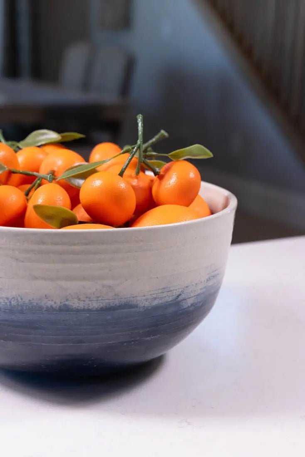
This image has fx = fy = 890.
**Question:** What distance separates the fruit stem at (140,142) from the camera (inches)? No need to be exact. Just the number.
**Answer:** 32

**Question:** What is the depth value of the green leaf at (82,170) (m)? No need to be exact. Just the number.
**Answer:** 0.80

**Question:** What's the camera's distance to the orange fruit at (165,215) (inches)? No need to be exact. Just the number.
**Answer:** 31

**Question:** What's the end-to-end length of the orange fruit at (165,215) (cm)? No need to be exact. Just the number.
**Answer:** 5

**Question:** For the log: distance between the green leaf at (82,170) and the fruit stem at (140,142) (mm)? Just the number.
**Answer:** 61

